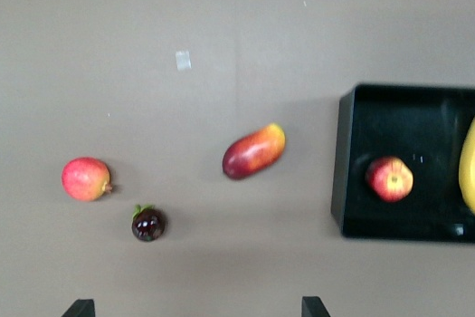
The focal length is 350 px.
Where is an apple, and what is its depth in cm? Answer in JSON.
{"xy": [390, 179], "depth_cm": 56.0}
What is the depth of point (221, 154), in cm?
63.5
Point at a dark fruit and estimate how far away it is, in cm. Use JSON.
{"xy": [147, 224], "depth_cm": 60.2}
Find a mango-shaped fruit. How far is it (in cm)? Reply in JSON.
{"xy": [252, 151], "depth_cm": 57.5}
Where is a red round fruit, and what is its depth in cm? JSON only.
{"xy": [86, 179], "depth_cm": 58.6}
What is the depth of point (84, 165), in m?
0.59
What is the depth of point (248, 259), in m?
0.66
